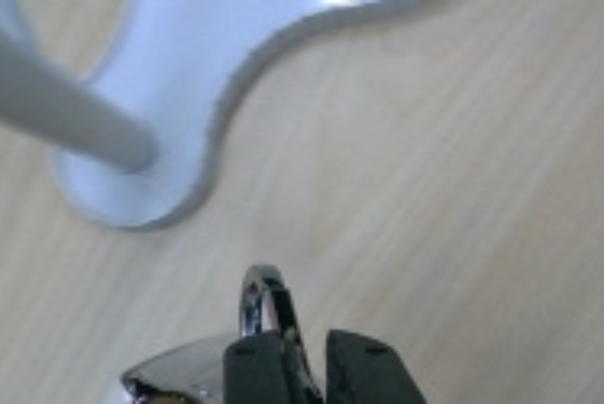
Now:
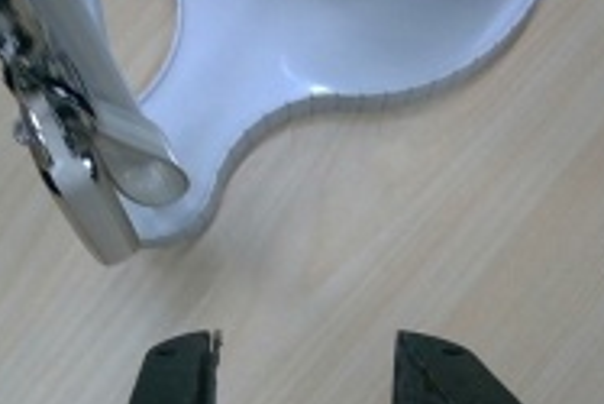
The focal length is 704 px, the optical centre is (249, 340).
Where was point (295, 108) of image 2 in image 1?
[287, 34]
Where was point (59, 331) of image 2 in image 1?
[53, 328]
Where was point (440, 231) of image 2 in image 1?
[472, 159]
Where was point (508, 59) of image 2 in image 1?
out of view
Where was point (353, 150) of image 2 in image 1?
[356, 73]
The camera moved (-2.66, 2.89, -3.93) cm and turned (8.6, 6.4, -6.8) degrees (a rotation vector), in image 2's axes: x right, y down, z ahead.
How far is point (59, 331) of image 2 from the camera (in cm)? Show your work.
Match in image 1: (53, 328)
Lens distortion: small
Corrected for the turn = (53, 328) rotated by (-8.6, -6.4, 6.8) degrees = (-40, 407)
Parallax in x = -40 − 59 = -99 px
Pixels from centre = -40 − 249 = -289 px
Depth = (focal length × move right − pixels from centre × move ahead) ÷ parallax = (704 × (-2.66) − (-289) × (-3.93)) ÷ (-99) = (-1872.64 − 1135.77) ÷ (-99) = -3008.41 ÷ (-99) = 30.4 cm
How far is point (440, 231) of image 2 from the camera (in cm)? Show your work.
Match in image 1: (472, 159)
Lens distortion: small
Corrected for the turn = (472, 159) rotated by (-8.6, -6.4, 6.8) degrees = (397, 293)
Parallax in y = 293 − 231 = 62 px
Pixels from centre = 293 − 340 = -47 px
Depth = (focal length × move down − pixels from centre × move ahead) ÷ parallax = (704 × 2.89 − (-47) × (-3.93)) ÷ 62 = (2034.56 − 184.71) ÷ 62 = 1849.85 ÷ 62 = 29.8 cm
